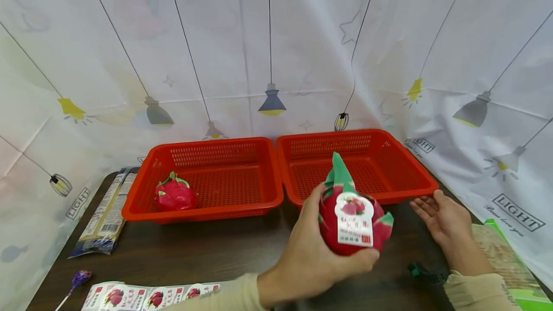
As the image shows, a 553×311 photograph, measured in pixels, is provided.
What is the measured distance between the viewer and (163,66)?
47.4cm

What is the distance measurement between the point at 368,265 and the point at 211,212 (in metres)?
0.329

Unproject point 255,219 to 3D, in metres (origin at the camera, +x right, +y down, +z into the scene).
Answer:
(-0.036, 0.181, 0.548)

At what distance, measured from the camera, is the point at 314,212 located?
0.265 m

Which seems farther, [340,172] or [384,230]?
[340,172]

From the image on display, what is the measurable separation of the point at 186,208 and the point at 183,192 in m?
0.043

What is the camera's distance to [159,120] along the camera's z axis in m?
0.583

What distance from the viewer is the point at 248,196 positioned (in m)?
0.594

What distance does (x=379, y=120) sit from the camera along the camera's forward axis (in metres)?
0.638

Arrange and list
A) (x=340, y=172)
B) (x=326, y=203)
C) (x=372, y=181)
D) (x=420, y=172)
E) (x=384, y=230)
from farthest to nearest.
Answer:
(x=372, y=181) > (x=420, y=172) > (x=340, y=172) > (x=326, y=203) > (x=384, y=230)

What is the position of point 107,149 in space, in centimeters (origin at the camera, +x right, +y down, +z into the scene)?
(-49.7, -2.5, 65.4)

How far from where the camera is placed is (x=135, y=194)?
0.506 metres

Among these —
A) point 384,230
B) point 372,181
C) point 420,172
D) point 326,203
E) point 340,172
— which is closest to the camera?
point 384,230

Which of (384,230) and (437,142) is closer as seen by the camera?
(384,230)

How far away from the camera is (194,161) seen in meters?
0.678

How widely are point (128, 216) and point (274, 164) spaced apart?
346mm

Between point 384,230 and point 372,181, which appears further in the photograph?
point 372,181

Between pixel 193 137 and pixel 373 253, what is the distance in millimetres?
553

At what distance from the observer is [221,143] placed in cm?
65.3

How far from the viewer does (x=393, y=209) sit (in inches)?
22.26

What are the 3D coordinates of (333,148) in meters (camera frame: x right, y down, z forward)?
(0.204, -0.027, 0.674)

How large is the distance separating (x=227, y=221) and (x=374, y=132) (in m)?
0.504

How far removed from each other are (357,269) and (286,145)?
429 millimetres
